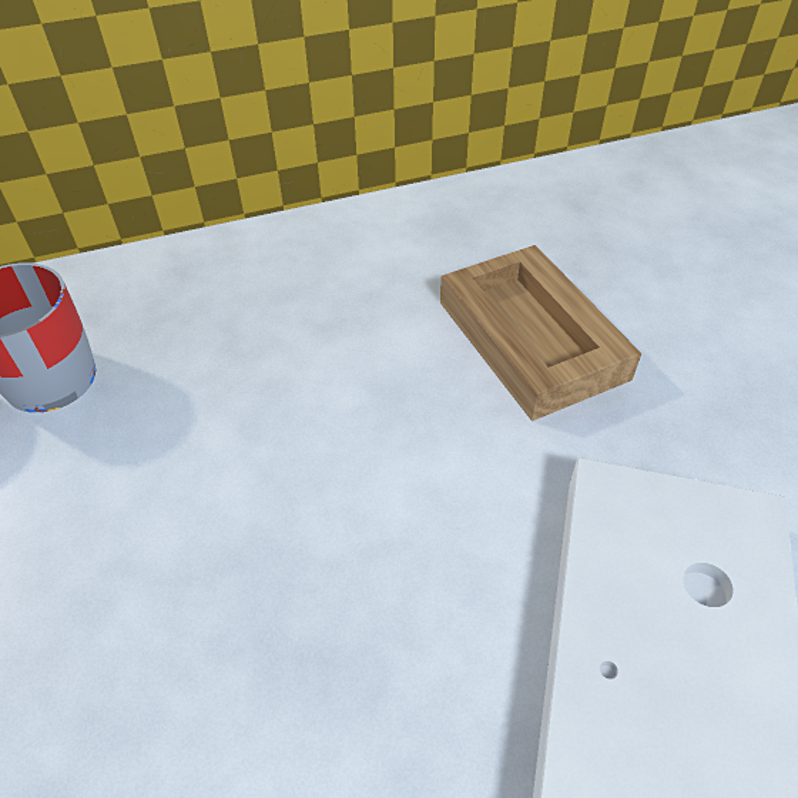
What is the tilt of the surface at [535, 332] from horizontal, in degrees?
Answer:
0
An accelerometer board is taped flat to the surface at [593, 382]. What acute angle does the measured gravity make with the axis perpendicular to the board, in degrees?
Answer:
90
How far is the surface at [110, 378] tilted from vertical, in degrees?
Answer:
90
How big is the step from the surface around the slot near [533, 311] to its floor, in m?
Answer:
0.011
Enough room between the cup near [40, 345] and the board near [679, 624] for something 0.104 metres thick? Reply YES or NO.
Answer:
YES
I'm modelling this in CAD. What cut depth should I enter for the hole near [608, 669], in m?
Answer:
0.004
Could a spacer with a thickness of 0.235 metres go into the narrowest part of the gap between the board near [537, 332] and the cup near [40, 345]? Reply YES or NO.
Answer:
NO
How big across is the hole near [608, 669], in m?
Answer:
0.006
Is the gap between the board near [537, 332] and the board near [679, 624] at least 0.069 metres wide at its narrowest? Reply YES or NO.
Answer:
NO
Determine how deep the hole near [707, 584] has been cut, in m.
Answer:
0.007
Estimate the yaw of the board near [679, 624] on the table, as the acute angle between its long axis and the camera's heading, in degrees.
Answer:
15
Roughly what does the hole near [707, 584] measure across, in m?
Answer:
0.016
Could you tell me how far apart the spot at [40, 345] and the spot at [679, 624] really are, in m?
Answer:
0.259
